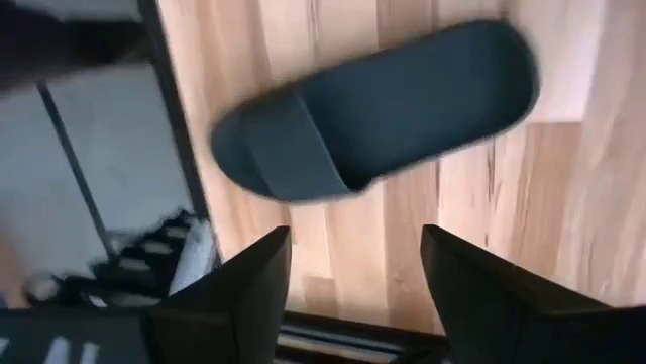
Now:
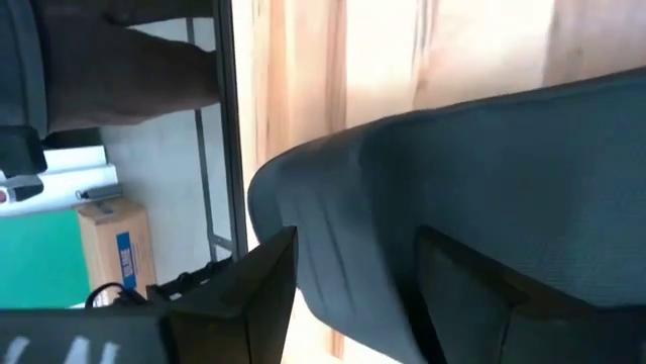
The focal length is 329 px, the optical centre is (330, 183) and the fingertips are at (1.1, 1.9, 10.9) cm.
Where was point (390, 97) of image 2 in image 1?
[299, 57]
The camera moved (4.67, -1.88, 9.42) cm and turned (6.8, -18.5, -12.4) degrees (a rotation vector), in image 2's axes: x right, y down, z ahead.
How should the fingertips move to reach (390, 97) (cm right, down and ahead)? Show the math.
Same point in image 1: (299, 57)
Lens distortion: small
With the camera's turn undone = (299, 57) rotated by (-6.8, 18.5, 12.4) degrees = (429, 104)
Disparity in x = 429 - 390 = 39 px
Pixels from centre = 429 - 330 = 99 px
Depth = (focal length · move right - pixels from centre · move ahead) / disparity = (329 · 4.67 - 99 · 9.42) / 39 = (1536.43 - 932.58) / 39 = 603.85 / 39 = 15.5 cm
Right of the camera = (x - centre x) · depth / focal length = (390 - 330) · 15.5 / 329 = 2.8 cm
Down from the camera = (y - centre y) · depth / focal length = (97 - 183) · 15.5 / 329 = -4.1 cm
From the fingertips = (right, down, depth) - fingertips = (2.8, -4.1, 15.5) - (1.1, 1.9, 10.9) = (1.7, -6.0, 4.6) cm
Between the fingers? no
